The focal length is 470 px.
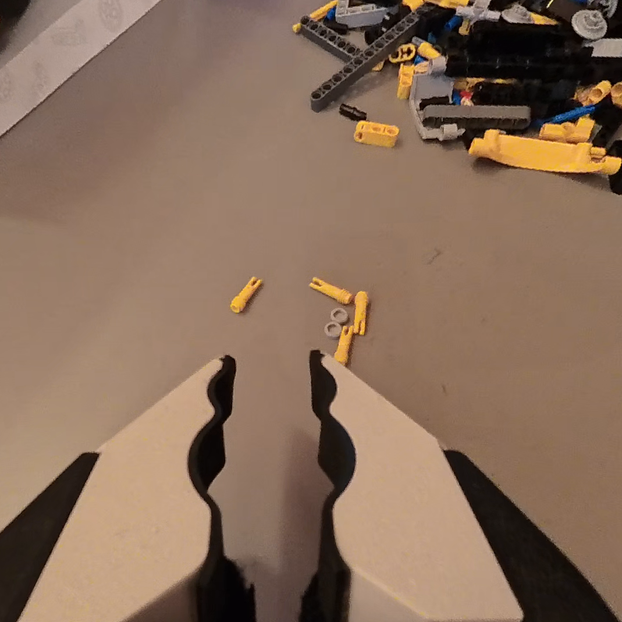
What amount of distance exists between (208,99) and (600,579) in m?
0.308

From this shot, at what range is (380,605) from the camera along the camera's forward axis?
2.39 inches

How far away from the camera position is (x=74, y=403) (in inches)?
7.33

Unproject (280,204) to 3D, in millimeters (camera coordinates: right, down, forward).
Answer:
(-18, -50, 258)

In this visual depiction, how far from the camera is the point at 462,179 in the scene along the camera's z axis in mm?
275

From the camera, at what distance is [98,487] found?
0.255 feet

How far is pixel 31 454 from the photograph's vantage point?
0.566 ft

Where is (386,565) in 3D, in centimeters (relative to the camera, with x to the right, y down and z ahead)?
(1.1, 3.9, 6.6)

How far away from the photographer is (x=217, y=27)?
346 millimetres

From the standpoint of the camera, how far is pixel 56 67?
11.78 inches

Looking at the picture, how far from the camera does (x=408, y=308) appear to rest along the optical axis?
225 millimetres

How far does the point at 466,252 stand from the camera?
24.6cm

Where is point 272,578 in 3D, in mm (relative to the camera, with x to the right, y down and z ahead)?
(-14, 97, 152)
